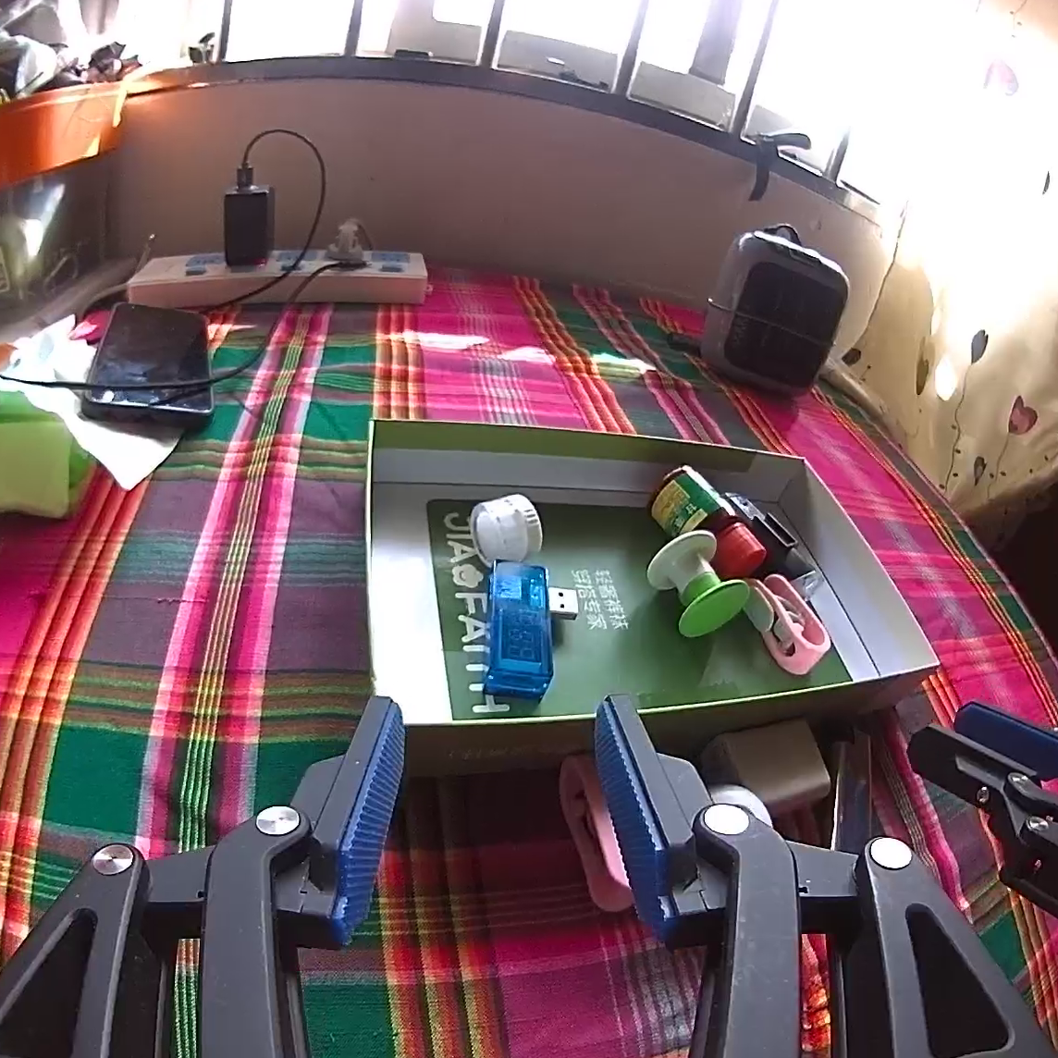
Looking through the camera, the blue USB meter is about 18.4 centimetres away.
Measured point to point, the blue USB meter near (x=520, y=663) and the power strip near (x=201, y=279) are 39.4 centimetres apart.
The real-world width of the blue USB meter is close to 2.1 centimetres.
